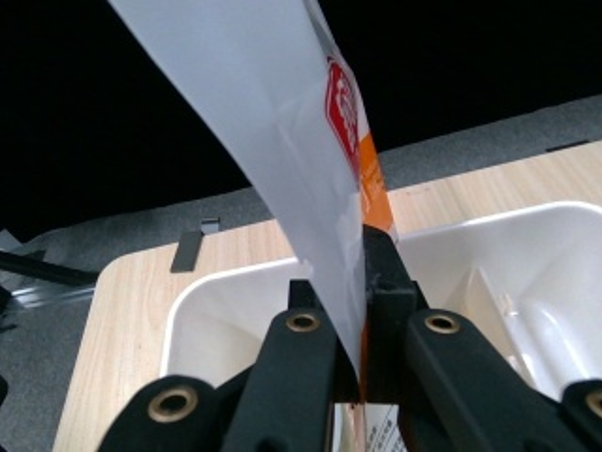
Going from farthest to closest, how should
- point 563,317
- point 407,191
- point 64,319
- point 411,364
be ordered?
point 64,319
point 407,191
point 563,317
point 411,364

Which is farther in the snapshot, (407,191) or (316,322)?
(407,191)

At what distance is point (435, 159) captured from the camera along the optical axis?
4.168 ft

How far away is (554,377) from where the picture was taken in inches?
9.40

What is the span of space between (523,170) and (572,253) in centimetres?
14.7

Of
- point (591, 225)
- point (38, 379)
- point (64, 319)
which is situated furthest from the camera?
point (64, 319)

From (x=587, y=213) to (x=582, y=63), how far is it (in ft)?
3.87

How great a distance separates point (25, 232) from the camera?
127.0 cm

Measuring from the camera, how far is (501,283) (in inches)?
10.12

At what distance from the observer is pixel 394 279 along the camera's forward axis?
3.17 inches

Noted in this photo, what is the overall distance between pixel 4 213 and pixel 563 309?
1410 mm

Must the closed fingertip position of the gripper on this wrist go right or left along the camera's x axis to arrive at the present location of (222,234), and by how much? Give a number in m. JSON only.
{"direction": "left", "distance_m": 0.084}

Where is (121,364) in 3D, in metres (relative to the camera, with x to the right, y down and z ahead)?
(-0.138, 0.106, 0.315)

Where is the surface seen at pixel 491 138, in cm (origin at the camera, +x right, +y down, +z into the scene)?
(60.6, -27.8, 128.2)

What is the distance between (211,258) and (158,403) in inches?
12.56

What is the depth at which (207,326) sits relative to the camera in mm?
242

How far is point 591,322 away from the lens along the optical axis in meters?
0.23

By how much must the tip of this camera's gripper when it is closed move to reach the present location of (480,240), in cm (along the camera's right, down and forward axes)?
(8.9, 0.1, 11.3)

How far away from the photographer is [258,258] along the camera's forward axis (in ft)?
1.17

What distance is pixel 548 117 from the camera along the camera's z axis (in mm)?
1288

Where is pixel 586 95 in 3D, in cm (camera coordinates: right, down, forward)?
(86.3, -39.6, 121.4)

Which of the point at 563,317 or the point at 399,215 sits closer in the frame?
the point at 563,317

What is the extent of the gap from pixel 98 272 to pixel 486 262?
1296mm

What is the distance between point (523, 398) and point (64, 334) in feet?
4.61

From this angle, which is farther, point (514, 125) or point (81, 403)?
point (514, 125)

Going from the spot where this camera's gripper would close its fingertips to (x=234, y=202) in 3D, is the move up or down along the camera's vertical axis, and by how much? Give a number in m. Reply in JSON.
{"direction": "up", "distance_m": 0.084}

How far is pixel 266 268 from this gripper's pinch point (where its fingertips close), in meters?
0.12
